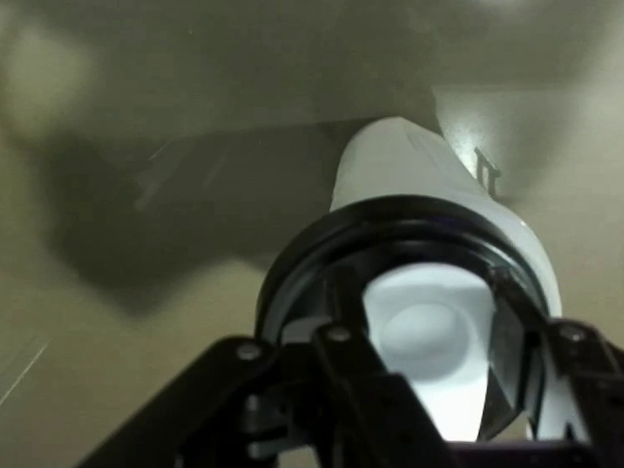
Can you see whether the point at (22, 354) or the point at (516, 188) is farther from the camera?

The point at (22, 354).

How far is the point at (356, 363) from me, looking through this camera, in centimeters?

11.7 cm.

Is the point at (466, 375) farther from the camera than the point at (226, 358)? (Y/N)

Y.

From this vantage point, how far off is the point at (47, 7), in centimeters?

36.0 cm.

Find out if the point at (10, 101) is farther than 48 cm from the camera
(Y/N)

N.

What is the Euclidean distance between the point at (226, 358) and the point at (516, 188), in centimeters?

30.9 cm.

